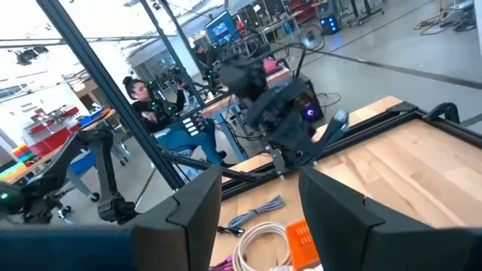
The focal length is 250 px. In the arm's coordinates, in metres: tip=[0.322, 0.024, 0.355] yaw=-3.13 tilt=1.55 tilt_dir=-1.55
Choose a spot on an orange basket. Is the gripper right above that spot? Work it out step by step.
Orange basket: pixel (305, 258)
Where the gripper would land: below the image
Offset right in the image ≈ -0.046 m
Offset up in the image ≈ 0.209 m
Image right, in the arm's axes = (cos(yaw), sin(yaw)) = (cos(-3.13), sin(-3.13)) = (-1.000, -0.012)
Image up, in the arm's axes = (-sin(yaw), cos(yaw)) = (0.012, -1.000)
Move = offset right * image right + offset up * image up = -0.046 * (-1.000, -0.012) + 0.209 * (0.012, -1.000) = (0.049, -0.208) m
Goal = tip + move = (0.322, 0.024) + (0.049, -0.208) = (0.371, -0.184) m
Distance to move = sqrt(0.049^2 + (-0.208)^2) = 0.214 m
Lined up (within 0.02 m)? 0.214 >= 0.02, so no
